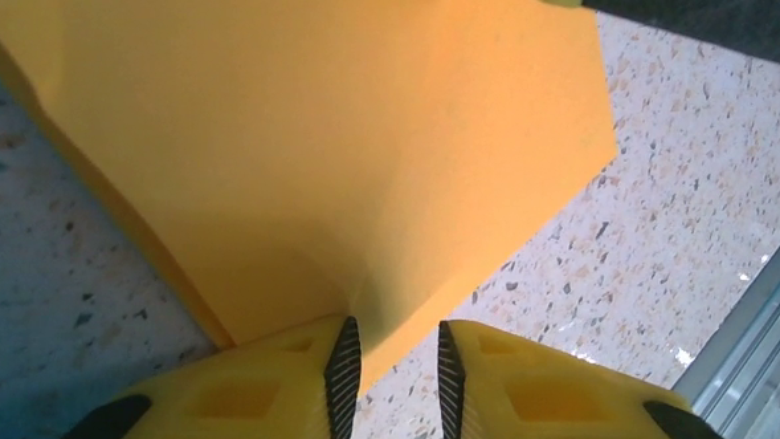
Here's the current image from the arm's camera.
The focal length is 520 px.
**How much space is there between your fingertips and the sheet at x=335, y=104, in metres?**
0.045 metres

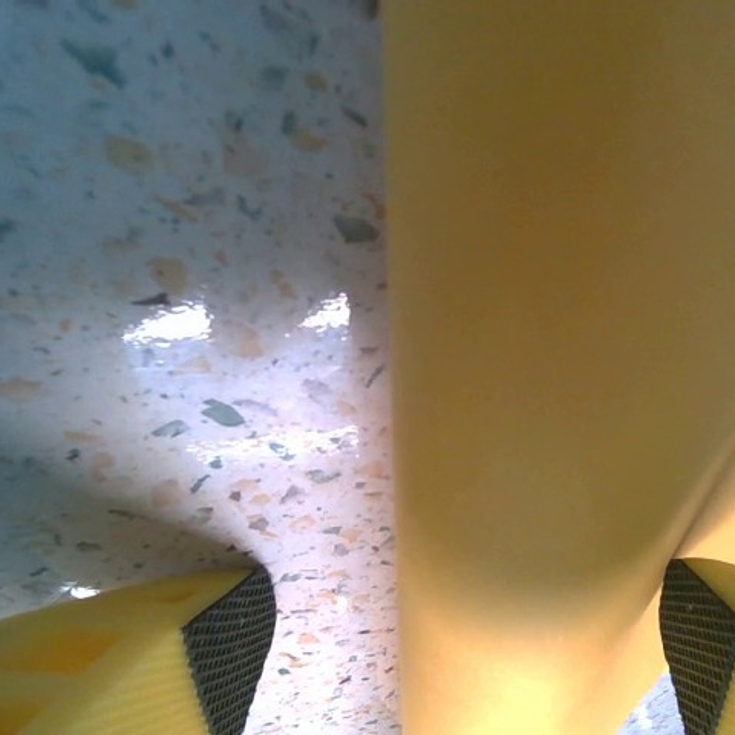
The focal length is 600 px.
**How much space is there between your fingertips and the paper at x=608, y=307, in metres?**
0.051 metres

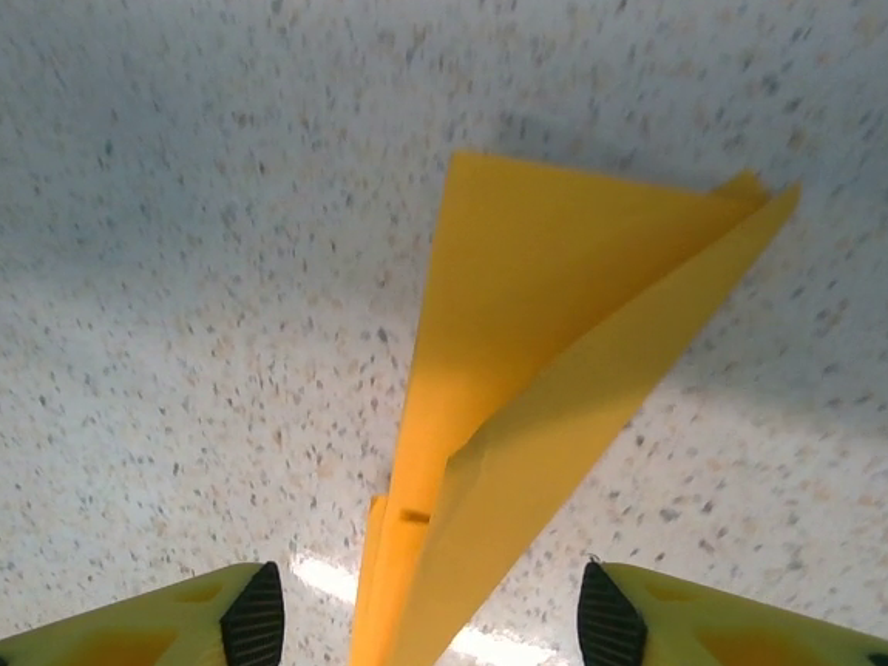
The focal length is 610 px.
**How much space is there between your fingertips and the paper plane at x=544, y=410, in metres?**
0.075 metres

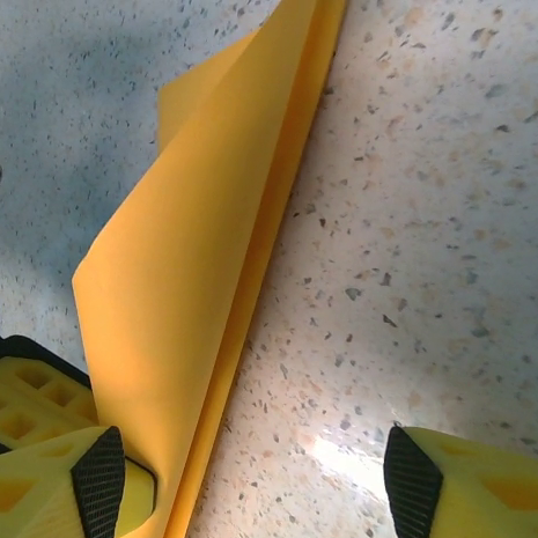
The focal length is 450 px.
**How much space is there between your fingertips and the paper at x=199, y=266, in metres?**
0.046 metres

